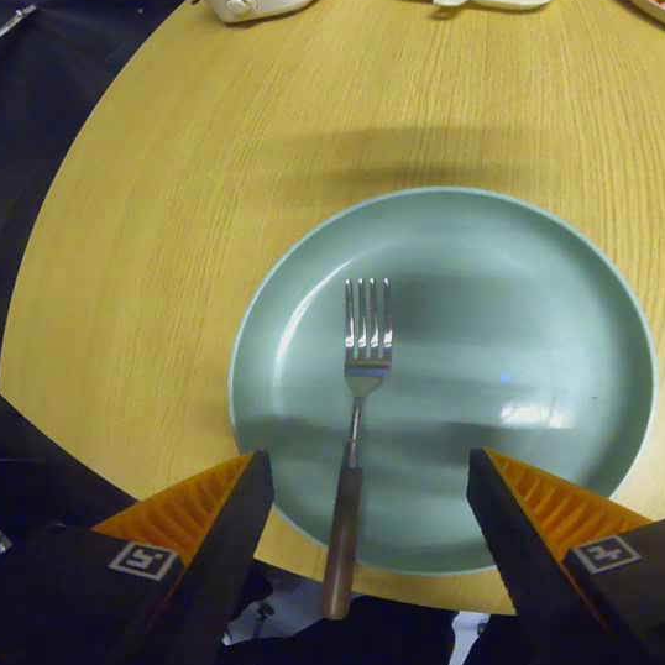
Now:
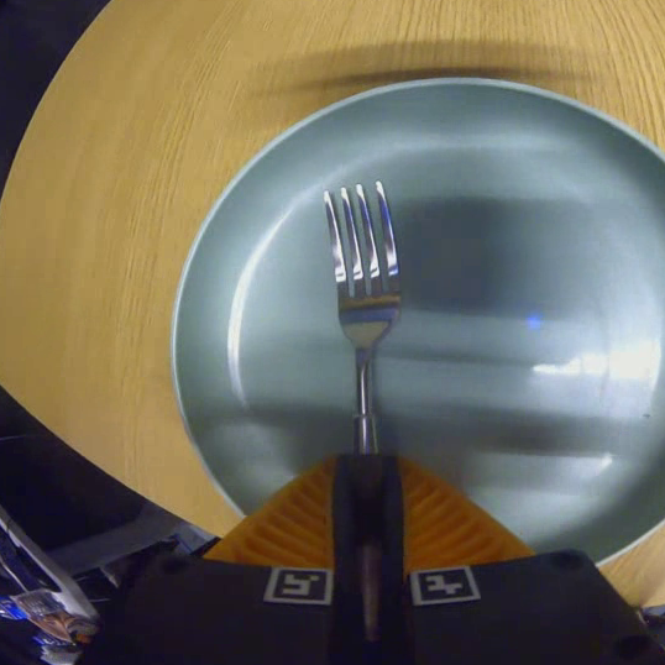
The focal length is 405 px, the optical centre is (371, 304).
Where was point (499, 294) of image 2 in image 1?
[475, 354]
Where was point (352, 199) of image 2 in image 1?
[364, 289]
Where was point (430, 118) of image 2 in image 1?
[429, 221]
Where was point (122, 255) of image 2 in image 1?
[167, 309]
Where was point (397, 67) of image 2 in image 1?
[404, 172]
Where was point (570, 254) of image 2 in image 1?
[527, 324]
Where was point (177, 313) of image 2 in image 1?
[229, 362]
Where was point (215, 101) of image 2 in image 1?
[253, 186]
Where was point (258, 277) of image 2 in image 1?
[294, 337]
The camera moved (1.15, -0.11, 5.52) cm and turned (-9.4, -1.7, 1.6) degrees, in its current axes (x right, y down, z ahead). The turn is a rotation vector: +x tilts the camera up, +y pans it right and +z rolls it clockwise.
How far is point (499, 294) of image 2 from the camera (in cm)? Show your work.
Match in image 1: (475, 354)
Lens distortion: too large to triangulate
Depth by eye ≈ 14.1 cm
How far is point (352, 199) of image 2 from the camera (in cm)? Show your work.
Match in image 1: (364, 289)
Lens distortion: too large to triangulate
Depth by eye ≈ 15.7 cm
